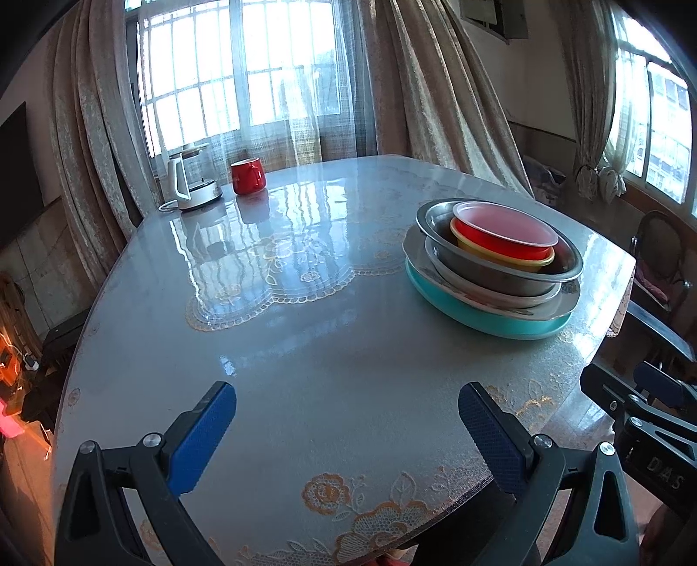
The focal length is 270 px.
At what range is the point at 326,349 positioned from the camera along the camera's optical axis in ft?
0.716

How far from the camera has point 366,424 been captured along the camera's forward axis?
16.5cm

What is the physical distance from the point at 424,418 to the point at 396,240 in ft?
0.829

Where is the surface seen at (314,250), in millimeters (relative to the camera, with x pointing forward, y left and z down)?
(352, 43, -72)

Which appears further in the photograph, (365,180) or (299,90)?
(299,90)

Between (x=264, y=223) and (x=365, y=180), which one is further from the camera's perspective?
(x=365, y=180)

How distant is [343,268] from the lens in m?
0.309

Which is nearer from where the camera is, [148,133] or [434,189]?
[434,189]

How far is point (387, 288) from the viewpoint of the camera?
10.86 inches

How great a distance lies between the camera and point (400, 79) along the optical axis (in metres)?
0.866

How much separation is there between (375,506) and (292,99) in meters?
1.299

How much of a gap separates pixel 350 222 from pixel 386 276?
16.2 centimetres

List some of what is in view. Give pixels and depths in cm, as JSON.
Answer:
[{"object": "white kettle", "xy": [184, 187], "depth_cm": 53.5}, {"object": "yellow bowl", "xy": [501, 257], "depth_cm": 20.0}, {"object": "red mug", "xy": [247, 175], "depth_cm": 58.8}, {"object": "teal plate", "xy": [479, 320], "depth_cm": 20.1}, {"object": "red bowl", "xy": [501, 235], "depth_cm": 19.5}]

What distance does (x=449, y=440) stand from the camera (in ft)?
0.490

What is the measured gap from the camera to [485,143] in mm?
1097

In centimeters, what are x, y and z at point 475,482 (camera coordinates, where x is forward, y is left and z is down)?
(12.4, -7.9, 11.0)

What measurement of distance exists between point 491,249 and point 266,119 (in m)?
1.228

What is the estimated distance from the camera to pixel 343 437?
159mm
